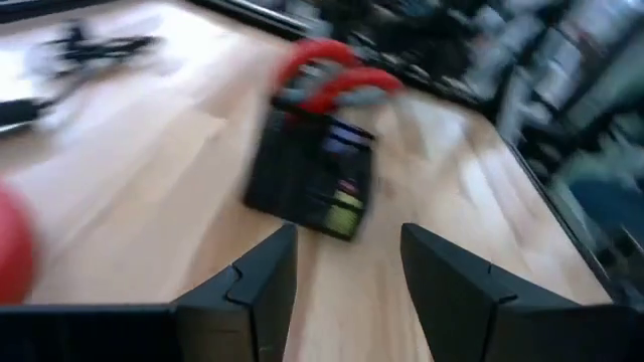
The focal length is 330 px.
Question: Does the camera see the point at (129, 292) at a greater distance than the point at (262, 227)?
A: No
B: Yes
Answer: A

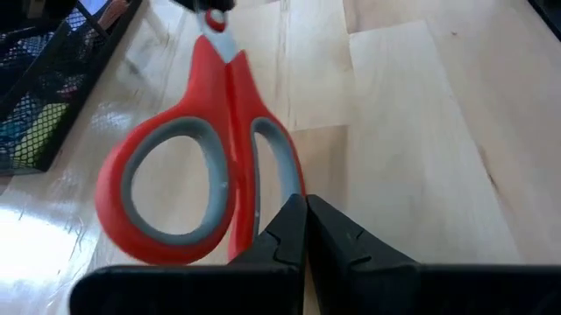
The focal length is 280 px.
Question: Does the camera see the point at (467, 154) at a greater distance than the point at (362, 91)?
A: No
B: Yes
Answer: A

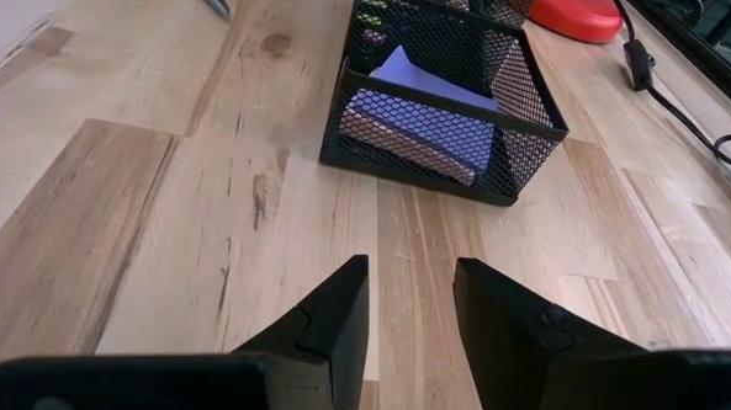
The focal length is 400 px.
Question: Does the camera see the point at (698, 302) at a greater distance than the point at (504, 399)?
A: No
B: Yes
Answer: B

